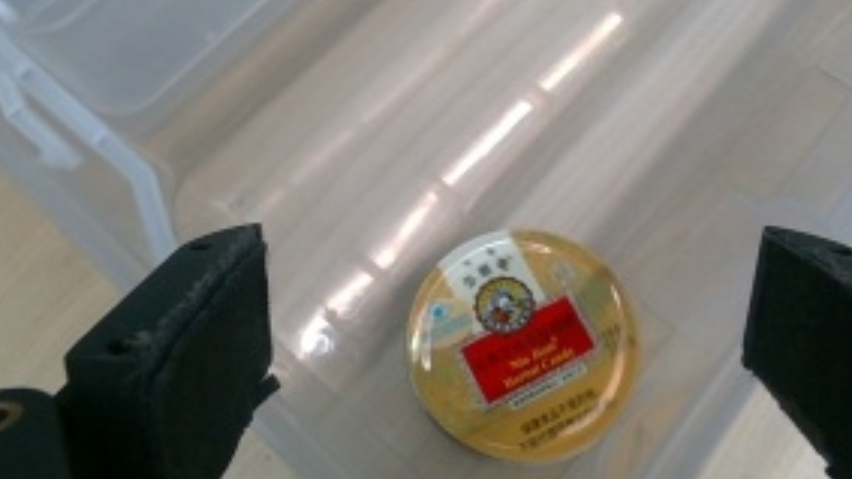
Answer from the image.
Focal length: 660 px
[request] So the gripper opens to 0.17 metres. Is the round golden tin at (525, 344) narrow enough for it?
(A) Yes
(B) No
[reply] (A) Yes
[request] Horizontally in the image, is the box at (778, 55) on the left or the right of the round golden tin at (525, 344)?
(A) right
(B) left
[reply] (A) right
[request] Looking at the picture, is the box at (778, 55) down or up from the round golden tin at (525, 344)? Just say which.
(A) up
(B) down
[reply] (A) up
